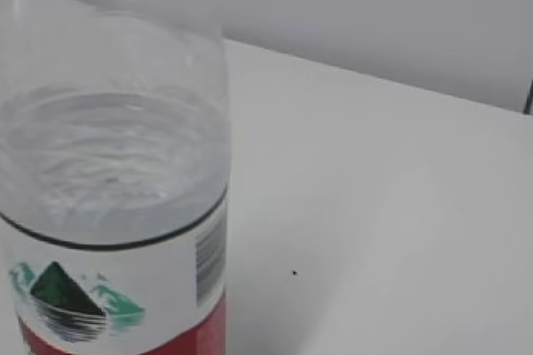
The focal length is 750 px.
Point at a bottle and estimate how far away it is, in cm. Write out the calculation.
Pixel: (108, 232)
Edges: (2, 221), (226, 221)
Size in the image = 226 - 2 = 224 px
Actual size ≈ 5.5 cm
Distance = focal length × actual size / size in the image = 750 × 5.5 / 224 = 18.4 cm
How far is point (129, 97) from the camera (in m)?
0.165
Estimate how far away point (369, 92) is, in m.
0.503
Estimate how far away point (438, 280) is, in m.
0.363
